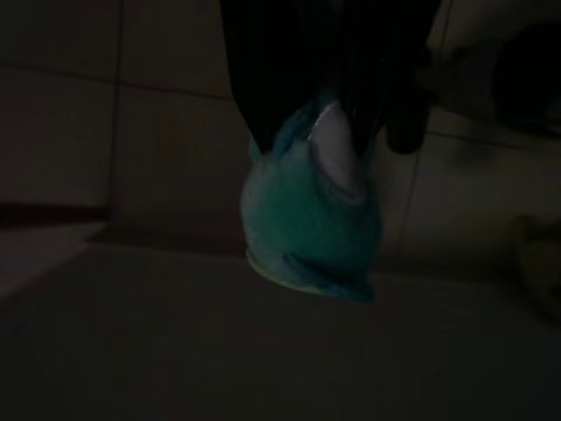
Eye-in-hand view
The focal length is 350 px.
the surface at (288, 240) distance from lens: 7 cm
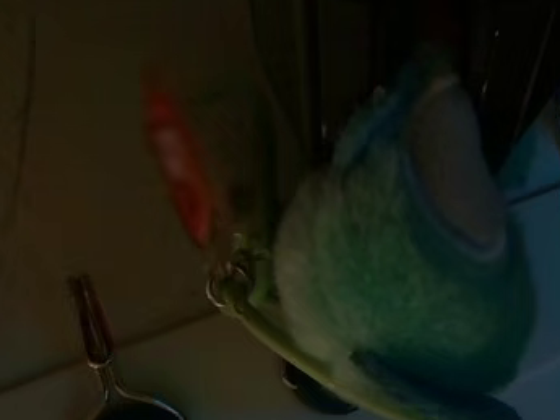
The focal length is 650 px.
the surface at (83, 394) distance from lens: 11 cm
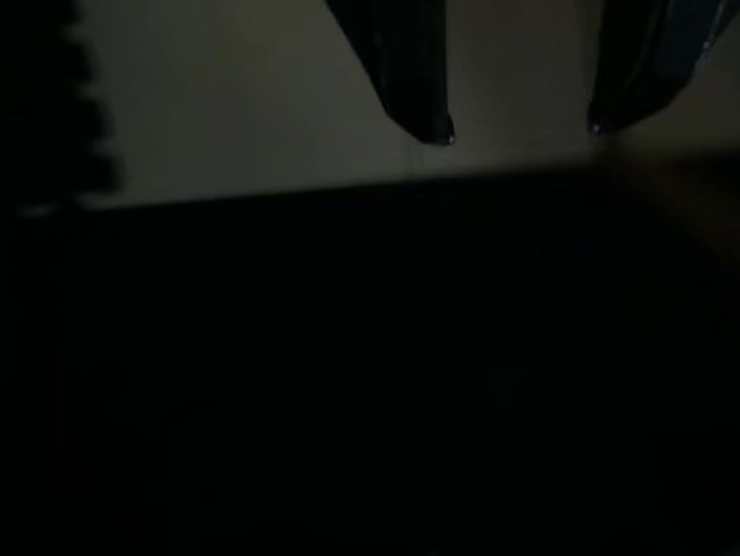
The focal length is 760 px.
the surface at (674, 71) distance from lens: 9 cm
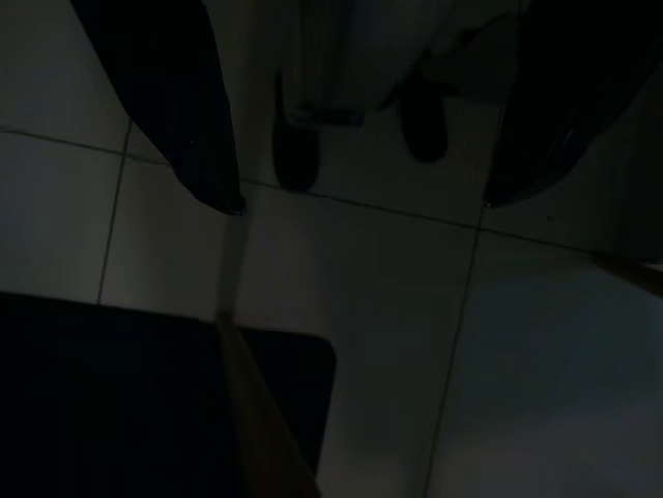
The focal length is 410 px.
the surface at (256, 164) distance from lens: 70 cm
